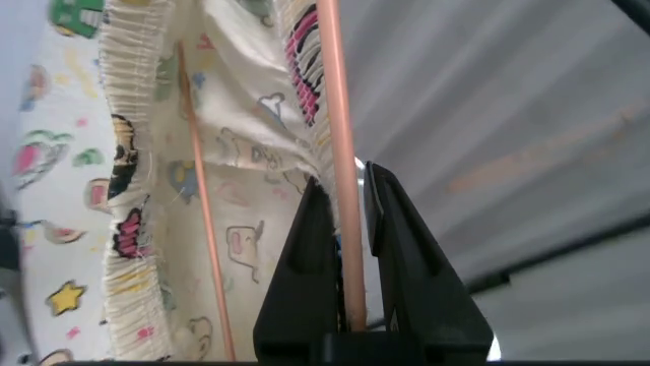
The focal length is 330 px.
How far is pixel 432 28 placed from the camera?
1.172 metres

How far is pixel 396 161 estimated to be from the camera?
1475mm

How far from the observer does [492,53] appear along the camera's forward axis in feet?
3.470

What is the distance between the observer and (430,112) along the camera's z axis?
128.5 cm

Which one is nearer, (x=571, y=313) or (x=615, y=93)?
(x=615, y=93)

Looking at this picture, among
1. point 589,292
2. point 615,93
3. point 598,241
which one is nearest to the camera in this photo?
point 598,241

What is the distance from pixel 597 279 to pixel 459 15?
978 millimetres

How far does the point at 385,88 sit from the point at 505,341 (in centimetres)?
118.9

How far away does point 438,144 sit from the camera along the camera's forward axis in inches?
51.41

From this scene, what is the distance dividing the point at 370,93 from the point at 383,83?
8.1 centimetres

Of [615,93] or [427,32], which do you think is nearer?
[615,93]

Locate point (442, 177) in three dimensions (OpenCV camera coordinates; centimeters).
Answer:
(49.5, -1.8, 134.1)

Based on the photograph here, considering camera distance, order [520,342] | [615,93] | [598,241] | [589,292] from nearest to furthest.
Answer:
[598,241] < [615,93] < [589,292] < [520,342]

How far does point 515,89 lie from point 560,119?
0.160 meters

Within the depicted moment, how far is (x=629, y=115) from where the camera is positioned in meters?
0.856

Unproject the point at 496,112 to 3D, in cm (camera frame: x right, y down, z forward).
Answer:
(59.5, -23.6, 110.8)

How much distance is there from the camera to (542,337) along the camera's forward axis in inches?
48.91

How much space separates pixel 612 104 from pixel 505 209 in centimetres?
45.5

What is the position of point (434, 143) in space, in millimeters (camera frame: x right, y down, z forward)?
(454, -153, 1319)

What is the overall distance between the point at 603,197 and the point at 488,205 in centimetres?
34.3

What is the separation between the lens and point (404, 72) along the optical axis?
4.295 feet

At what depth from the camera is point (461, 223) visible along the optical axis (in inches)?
52.22

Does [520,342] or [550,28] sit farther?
[520,342]
